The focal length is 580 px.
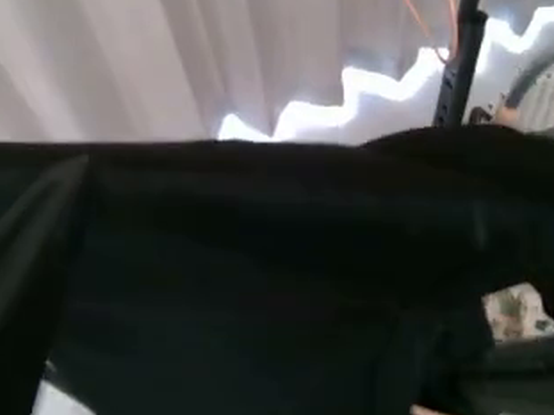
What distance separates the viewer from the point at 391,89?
1.556 meters

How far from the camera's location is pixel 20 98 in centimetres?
113.3

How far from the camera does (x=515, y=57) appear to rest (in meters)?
1.626

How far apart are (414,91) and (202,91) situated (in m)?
0.597

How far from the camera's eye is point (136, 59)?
1.172 m

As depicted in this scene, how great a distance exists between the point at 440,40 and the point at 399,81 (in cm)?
14.6

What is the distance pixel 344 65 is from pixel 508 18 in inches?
20.23

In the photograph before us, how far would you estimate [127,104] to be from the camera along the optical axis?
125.6 cm

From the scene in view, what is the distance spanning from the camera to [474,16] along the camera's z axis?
2.206 ft

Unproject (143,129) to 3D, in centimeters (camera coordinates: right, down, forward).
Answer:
(-30.5, -18.0, 132.4)

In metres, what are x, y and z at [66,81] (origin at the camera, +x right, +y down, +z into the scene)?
(-0.417, -0.252, 1.139)

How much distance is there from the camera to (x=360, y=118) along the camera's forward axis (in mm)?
1533

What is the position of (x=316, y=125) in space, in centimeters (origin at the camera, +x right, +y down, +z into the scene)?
(10.5, -21.5, 152.4)

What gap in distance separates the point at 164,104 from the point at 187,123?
0.082m

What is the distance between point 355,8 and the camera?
4.278 ft

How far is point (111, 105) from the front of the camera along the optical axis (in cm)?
123.7
